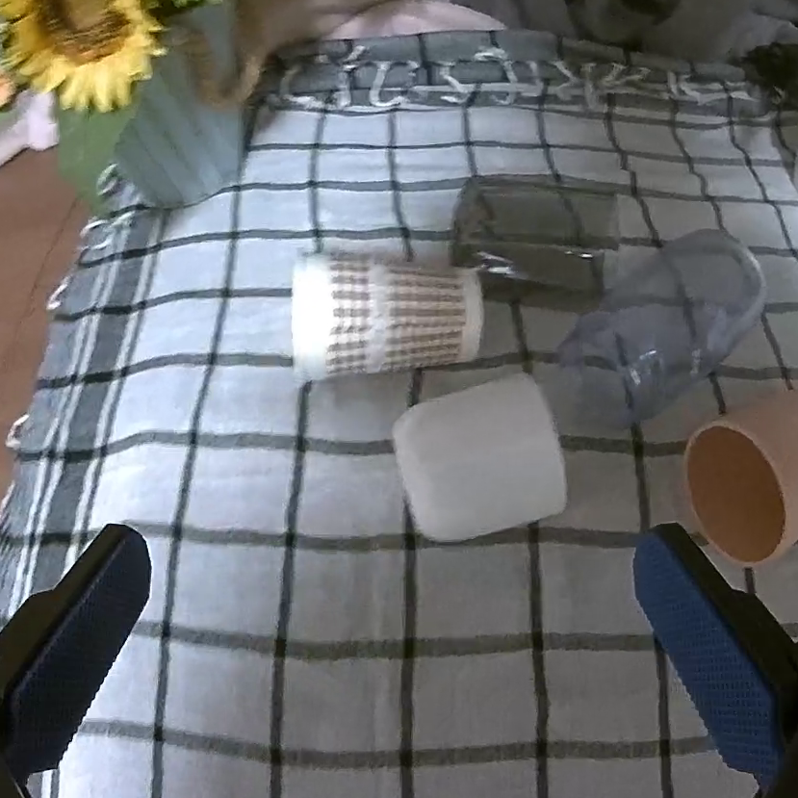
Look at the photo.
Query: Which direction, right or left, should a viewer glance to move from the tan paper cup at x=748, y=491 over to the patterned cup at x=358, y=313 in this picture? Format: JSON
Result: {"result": "left"}
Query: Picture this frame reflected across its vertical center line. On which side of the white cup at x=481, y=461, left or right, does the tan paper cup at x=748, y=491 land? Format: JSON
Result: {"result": "left"}
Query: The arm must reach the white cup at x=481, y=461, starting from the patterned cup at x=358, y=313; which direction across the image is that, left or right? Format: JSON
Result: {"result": "right"}
